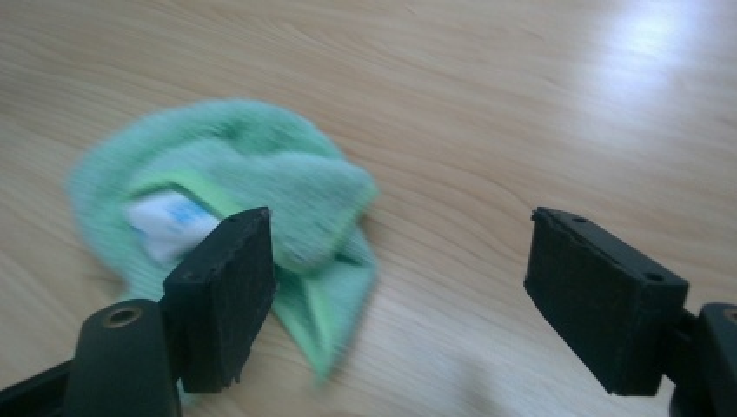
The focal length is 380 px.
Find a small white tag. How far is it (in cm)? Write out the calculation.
Pixel: (172, 223)
Edge pixels: (143, 244), (189, 199)
Size in the image = √((189 - 143)² + (244 - 199)²) = 64 px
Actual size ≈ 2.7 cm
Distance = focal length · actual size / size in the image = 380 · 2.7 / 64 = 16.0 cm
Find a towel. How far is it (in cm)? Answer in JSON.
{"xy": [212, 158], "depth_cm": 17.8}
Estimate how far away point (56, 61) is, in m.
0.299
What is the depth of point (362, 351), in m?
0.144
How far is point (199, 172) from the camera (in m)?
0.171
